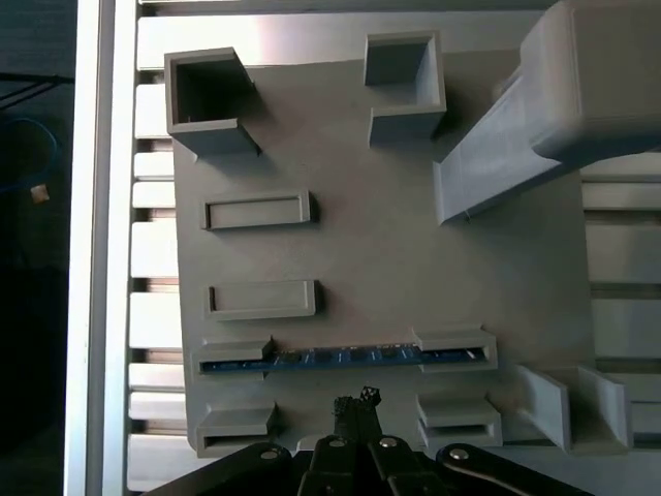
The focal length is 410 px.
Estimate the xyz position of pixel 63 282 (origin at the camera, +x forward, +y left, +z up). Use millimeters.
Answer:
(1047, 686, -75)

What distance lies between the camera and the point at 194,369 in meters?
0.20

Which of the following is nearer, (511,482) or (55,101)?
(511,482)

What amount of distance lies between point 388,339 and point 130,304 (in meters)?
0.14

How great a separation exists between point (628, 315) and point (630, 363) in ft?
0.08

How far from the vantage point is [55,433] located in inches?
40.49

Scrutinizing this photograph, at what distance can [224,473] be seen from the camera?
9.2cm

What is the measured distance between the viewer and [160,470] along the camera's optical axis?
224mm

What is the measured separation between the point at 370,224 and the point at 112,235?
0.15 m

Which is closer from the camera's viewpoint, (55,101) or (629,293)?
(629,293)

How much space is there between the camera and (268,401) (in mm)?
216

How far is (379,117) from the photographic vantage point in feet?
0.59

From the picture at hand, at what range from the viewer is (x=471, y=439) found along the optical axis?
0.19 metres

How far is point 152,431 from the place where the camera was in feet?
0.74

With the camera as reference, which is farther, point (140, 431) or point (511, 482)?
point (140, 431)

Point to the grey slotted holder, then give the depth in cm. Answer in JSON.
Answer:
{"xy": [413, 259], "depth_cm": 21.4}

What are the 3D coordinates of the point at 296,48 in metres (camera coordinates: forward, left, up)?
(0.227, 0.018, 0.114)

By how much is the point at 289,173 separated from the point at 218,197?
39mm
